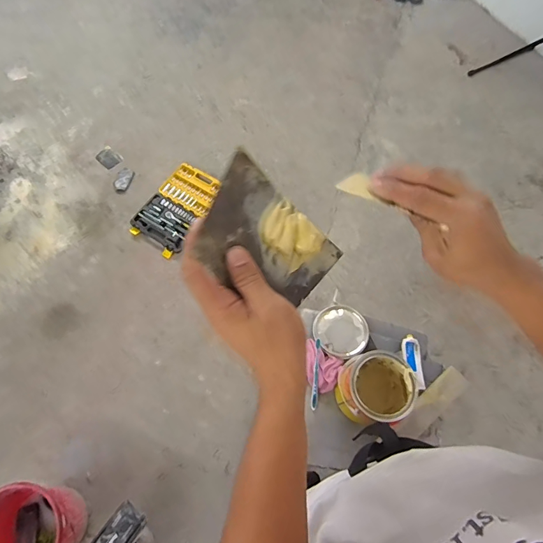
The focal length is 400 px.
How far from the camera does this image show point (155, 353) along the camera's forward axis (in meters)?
1.524

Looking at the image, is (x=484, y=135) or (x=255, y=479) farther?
(x=484, y=135)

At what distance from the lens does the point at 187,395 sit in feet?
4.872

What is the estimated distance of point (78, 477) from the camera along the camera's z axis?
1.396m

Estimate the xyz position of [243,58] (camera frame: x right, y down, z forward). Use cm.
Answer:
(-16.2, -121.6, 227.7)

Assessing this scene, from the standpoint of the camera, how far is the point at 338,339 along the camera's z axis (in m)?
1.156

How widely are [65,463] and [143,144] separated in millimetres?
1458

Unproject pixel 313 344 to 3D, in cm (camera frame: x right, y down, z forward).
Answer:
(11.3, 19.7, 107.8)

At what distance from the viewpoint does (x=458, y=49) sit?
2.356 m

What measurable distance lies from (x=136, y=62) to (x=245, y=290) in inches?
94.83

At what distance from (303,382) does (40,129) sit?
2.291 metres

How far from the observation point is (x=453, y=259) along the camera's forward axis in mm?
355

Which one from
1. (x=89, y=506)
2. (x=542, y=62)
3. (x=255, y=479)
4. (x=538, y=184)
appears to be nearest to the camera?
(x=255, y=479)

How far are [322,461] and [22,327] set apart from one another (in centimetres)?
131.4

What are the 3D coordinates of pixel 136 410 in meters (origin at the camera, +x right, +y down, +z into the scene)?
(-0.500, 0.512, 1.473)

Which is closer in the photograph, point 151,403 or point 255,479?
point 255,479

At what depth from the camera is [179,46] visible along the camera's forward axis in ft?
7.460

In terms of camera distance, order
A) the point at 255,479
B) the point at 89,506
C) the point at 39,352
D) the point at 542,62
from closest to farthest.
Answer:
1. the point at 255,479
2. the point at 89,506
3. the point at 39,352
4. the point at 542,62

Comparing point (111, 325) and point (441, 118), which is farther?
point (441, 118)

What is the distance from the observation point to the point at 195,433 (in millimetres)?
1450

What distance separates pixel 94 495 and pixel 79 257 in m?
0.931

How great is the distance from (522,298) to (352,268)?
1.337m

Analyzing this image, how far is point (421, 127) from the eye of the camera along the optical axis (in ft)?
6.712
